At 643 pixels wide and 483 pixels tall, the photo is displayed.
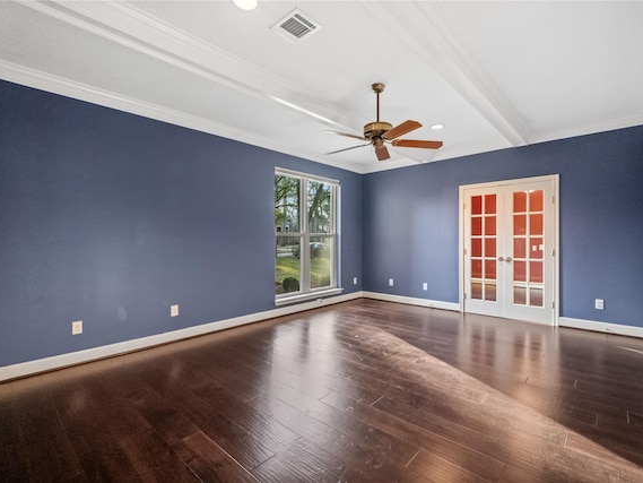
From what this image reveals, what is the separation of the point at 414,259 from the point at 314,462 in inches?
176

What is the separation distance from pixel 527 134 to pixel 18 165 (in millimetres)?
5704

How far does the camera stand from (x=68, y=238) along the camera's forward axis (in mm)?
3161

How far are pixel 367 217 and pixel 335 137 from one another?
7.42ft

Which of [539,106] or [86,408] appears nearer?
[86,408]

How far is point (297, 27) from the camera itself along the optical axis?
7.42ft

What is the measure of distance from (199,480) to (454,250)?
185 inches

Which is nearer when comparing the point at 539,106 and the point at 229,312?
the point at 539,106

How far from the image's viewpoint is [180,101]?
139 inches

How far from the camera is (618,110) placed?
3.49 meters

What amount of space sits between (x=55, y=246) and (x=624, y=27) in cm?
498

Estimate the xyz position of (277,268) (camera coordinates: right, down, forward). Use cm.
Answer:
(-70, 44, 515)

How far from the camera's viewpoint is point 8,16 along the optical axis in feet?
7.44

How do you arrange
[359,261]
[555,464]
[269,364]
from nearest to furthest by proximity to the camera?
1. [555,464]
2. [269,364]
3. [359,261]

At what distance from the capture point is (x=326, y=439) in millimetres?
1922

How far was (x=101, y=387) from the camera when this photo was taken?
270 cm

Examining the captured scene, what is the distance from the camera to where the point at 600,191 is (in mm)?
3909

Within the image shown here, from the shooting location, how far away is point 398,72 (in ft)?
9.17

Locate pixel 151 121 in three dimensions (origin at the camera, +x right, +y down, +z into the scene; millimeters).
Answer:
(-1920, -1365, 3715)

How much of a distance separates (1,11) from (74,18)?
545mm

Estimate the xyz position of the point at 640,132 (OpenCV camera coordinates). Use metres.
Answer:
(3.86, -1.31, 3.64)

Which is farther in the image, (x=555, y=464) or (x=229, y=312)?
(x=229, y=312)

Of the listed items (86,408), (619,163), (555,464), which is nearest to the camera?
(555,464)
